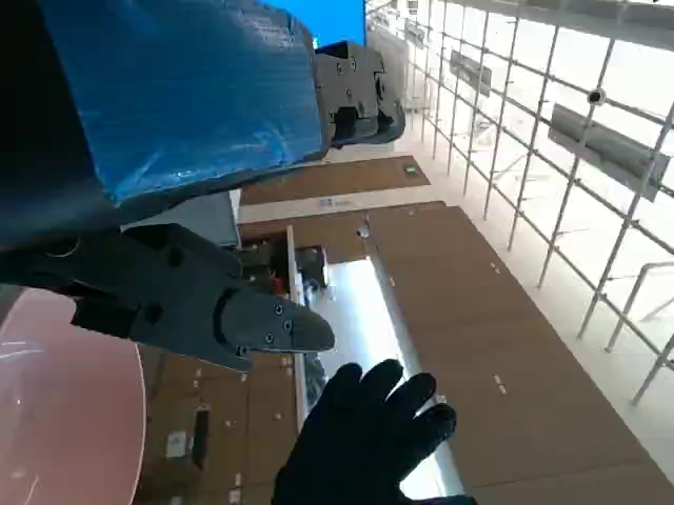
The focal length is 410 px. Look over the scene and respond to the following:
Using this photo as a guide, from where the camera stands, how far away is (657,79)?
2.373m

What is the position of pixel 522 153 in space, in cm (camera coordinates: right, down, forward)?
(164.8, -89.8, 361.4)

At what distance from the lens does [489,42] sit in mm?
3829

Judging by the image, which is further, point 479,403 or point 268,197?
point 268,197

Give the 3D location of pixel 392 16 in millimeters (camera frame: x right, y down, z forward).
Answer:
(652, -2746, 4709)

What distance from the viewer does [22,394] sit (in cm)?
26.2

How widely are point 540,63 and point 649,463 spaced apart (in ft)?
9.387

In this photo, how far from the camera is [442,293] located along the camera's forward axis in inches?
106.27

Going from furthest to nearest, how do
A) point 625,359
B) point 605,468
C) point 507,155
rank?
point 507,155 → point 625,359 → point 605,468

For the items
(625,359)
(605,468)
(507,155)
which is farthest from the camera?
(507,155)

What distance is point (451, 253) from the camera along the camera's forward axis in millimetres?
3027

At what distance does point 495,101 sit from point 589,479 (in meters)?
3.239

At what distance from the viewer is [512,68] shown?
3.582 meters

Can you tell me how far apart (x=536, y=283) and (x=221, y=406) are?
237.0 cm

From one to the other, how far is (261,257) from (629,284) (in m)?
2.497

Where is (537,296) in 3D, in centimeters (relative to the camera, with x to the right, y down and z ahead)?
(146.5, 29.8, 297.9)

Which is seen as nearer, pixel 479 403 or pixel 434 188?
pixel 479 403

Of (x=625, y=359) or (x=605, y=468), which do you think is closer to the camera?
(x=605, y=468)

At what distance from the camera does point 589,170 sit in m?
2.904

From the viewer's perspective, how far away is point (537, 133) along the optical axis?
11.021 ft

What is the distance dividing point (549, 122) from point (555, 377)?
2011mm

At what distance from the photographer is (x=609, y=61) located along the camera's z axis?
266.2cm

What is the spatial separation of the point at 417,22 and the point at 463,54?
0.869 metres
